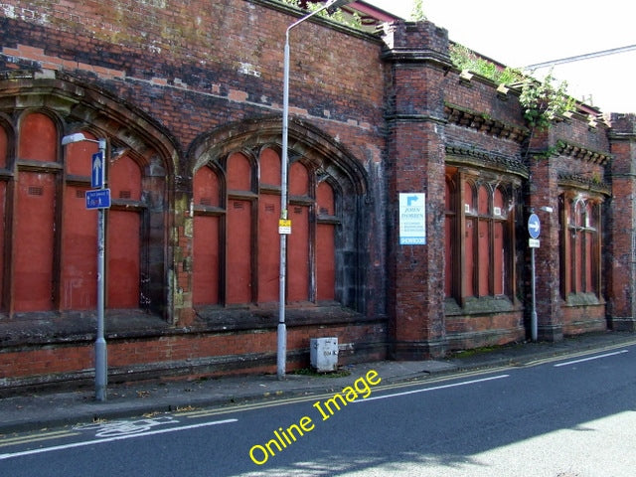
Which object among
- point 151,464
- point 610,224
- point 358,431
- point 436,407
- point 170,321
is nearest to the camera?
point 151,464

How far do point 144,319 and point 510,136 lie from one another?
41.1ft

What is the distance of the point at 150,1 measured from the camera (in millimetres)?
11781

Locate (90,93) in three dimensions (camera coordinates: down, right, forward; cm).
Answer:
(-231, -363, 1080)

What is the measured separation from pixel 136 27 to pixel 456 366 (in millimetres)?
9266

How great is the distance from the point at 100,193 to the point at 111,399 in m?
3.01

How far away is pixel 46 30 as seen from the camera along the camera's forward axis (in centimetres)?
1045

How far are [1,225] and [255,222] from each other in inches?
191

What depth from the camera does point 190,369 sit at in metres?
11.8

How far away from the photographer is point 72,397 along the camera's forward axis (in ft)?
32.6

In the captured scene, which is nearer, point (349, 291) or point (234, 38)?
point (234, 38)

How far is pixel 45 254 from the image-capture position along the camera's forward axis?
35.1ft

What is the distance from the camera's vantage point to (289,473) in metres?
6.46

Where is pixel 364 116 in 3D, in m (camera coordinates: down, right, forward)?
(-2.76, 1.05, 15.30)

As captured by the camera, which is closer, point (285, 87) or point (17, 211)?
point (17, 211)

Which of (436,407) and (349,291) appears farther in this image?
(349,291)

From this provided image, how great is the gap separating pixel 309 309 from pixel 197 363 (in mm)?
3169

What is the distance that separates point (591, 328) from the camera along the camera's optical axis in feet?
76.8

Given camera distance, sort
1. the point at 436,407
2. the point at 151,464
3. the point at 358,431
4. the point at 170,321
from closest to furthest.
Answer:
the point at 151,464 → the point at 358,431 → the point at 436,407 → the point at 170,321

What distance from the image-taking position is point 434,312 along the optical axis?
1537cm

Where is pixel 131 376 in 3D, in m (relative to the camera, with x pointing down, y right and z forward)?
(2.25, -3.05, 11.05)

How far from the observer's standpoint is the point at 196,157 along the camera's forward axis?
12.2 metres

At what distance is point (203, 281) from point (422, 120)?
643cm
